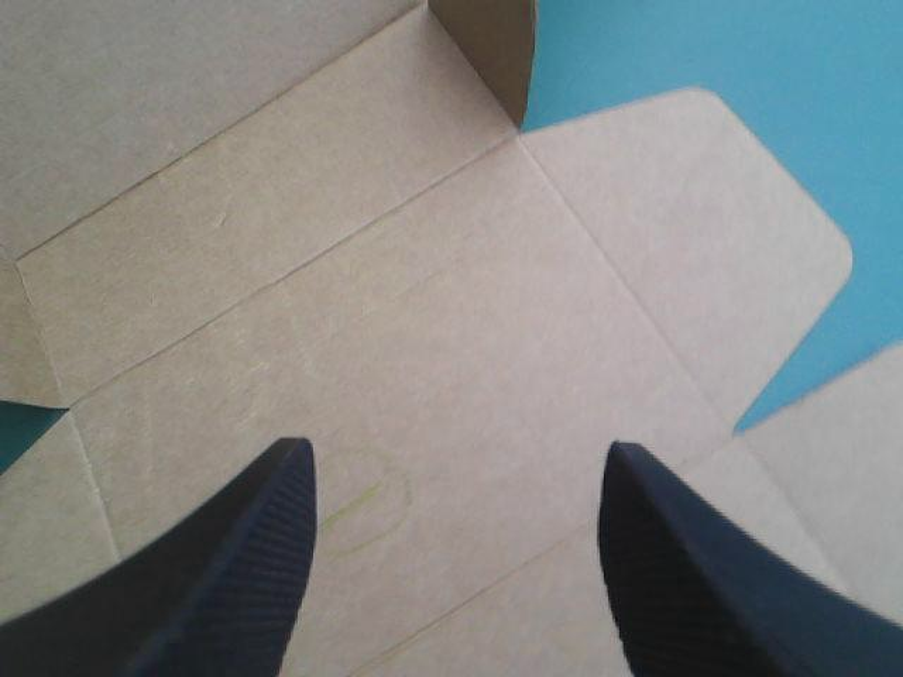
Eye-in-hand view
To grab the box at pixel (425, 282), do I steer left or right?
Left.
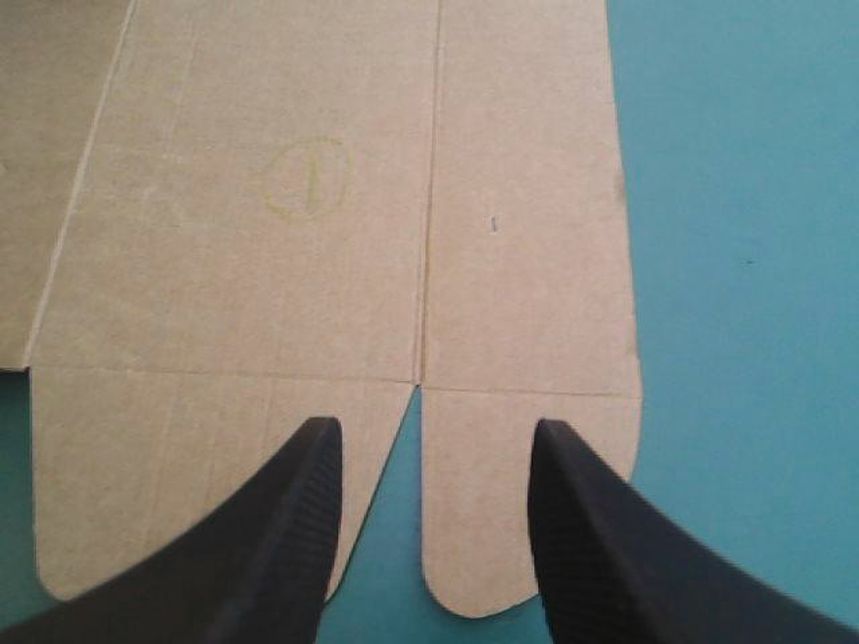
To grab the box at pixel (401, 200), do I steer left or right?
Left.
